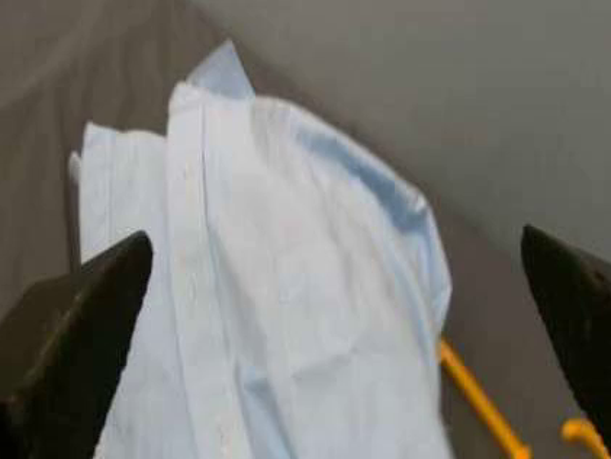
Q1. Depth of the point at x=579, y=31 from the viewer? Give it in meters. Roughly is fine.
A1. about 0.46 metres

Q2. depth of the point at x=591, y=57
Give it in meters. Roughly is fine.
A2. about 0.46 metres

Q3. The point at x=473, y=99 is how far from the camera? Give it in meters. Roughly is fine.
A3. about 0.54 metres

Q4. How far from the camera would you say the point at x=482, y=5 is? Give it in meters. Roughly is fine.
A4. about 0.50 metres

